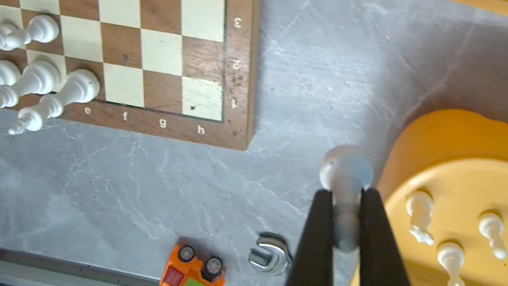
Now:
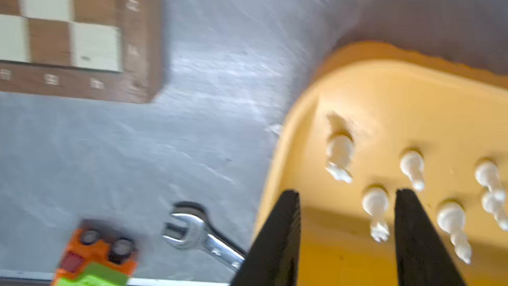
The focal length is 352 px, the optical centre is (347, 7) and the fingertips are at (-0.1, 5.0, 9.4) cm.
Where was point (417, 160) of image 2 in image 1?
[497, 225]
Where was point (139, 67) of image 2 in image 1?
[238, 118]
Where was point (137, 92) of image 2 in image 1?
[235, 139]
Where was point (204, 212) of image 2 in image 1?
[286, 244]
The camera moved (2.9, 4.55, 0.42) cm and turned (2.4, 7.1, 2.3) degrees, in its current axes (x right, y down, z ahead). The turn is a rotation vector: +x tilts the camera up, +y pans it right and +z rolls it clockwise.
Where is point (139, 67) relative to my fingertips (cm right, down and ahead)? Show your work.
In image 1: (238, 118)
Lens distortion: small
Without the rotation = (238, 118) rotated by (-2.4, -7.1, -2.3) degrees = (191, 146)
Shift in y = 146 - 67 = 79 px
Pixels from centre = 146 - 7 = 139 px
Depth = (focal length * move down - pixels from centre * move ahead) / shift = (352 * 4.55 - 139 * 0.42) / 79 = (1601.6 - 58.38) / 79 = 1543.22 / 79 = 19.5 cm
Right of the camera ≈ -11.5 cm
Down from the camera ≈ 3.1 cm
Offset = (right, down, depth) - fingertips = (-11.5, 3.1, 19.5) - (-0.1, 5.0, 9.4) = (-11.4, -1.9, 10.1) cm
Between the fingers? no
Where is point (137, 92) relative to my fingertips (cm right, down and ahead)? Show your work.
In image 1: (235, 139)
Lens distortion: small
Without the rotation = (235, 139) rotated by (-2.4, -7.1, -2.3) degrees = (188, 169)
Shift in y = 169 - 92 = 77 px
Pixels from centre = 169 - 7 = 162 px
Depth = (focal length * move down - pixels from centre * move ahead) / shift = (352 * 4.55 - 162 * 0.42) / 77 = (1601.6 - 68.04) / 77 = 1533.56 / 77 = 19.9 cm
Right of the camera ≈ -11.9 cm
Down from the camera ≈ 4.5 cm
Offset = (right, down, depth) - fingertips = (-11.9, 4.5, 19.9) - (-0.1, 5.0, 9.4) = (-11.8, -0.5, 10.5) cm
Between the fingers? no
